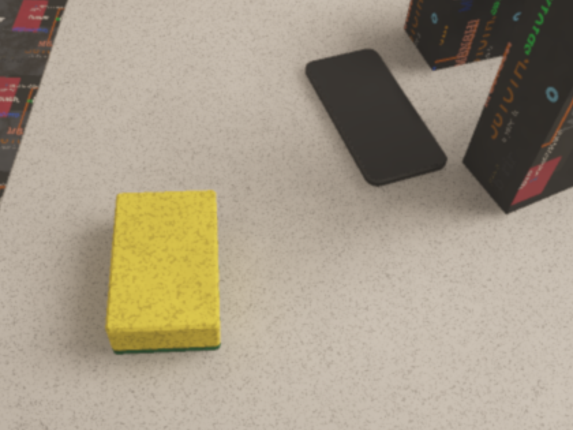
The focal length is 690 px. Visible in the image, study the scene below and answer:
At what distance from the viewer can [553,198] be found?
0.55m

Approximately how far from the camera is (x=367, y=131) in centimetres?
57.1

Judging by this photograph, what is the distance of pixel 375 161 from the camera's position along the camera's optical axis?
55.2cm

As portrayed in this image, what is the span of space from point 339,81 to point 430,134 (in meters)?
0.09

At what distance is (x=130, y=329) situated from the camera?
0.43m

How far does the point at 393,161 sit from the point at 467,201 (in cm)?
6.4

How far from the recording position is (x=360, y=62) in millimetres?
620

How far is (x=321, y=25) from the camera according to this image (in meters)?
0.66

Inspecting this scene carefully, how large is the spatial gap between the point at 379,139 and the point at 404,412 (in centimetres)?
22.3

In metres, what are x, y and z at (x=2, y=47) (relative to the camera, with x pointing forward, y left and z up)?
(1.520, 0.636, 0.375)

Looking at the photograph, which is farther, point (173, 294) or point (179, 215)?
point (179, 215)

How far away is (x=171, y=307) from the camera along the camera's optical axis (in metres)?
0.44

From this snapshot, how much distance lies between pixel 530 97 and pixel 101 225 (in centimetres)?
31.5

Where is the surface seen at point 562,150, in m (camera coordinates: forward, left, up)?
(0.495, -0.194, 0.045)

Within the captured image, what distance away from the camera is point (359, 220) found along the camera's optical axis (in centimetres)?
52.8
